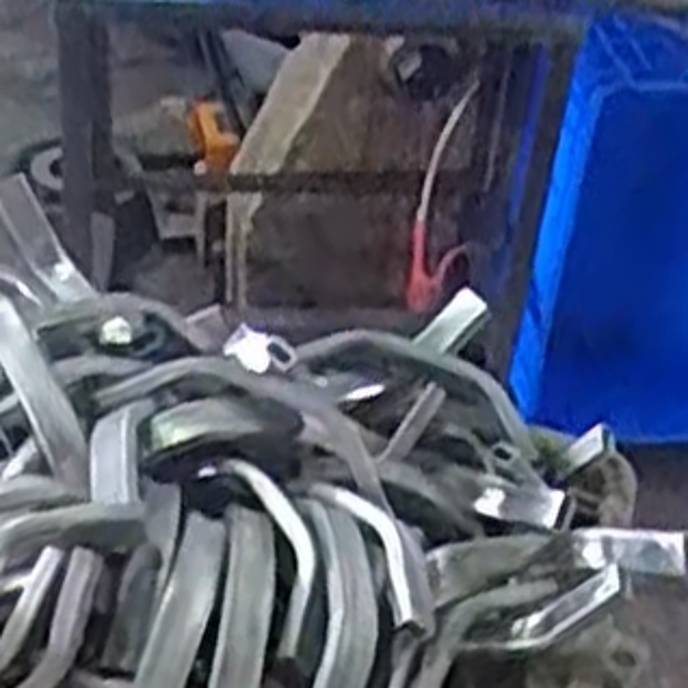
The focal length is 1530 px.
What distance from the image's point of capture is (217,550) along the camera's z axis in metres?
0.677

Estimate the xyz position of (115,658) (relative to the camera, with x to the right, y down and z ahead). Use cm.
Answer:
(-9.5, 13.2, 63.5)

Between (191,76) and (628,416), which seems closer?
(628,416)

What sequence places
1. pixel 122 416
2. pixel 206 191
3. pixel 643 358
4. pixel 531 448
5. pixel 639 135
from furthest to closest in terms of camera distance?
pixel 206 191
pixel 643 358
pixel 639 135
pixel 531 448
pixel 122 416

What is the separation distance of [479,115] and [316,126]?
21.1 cm

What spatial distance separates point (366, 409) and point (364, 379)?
0.063 ft

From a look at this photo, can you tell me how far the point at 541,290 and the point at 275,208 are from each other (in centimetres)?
40.5

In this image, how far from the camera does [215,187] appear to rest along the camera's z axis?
2.028 m

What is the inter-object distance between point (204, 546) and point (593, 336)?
3.921 feet

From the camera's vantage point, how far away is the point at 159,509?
681mm

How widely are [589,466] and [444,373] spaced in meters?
0.093

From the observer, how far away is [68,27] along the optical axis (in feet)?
4.665

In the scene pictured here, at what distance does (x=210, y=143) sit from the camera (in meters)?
1.974

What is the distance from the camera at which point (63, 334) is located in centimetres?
77.7

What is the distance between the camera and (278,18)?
1.440 meters

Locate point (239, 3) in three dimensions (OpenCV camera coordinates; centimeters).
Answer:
(-9.5, -30.8, 139.8)

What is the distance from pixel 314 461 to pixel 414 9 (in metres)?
0.893

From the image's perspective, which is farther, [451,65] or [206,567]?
[451,65]

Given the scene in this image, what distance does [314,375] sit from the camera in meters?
0.799

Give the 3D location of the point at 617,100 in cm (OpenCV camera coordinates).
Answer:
(28.9, -25.6, 161.8)

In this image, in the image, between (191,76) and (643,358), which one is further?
(191,76)

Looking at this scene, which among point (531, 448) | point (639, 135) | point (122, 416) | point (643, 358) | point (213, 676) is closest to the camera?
point (213, 676)

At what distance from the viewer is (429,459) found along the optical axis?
81.2cm
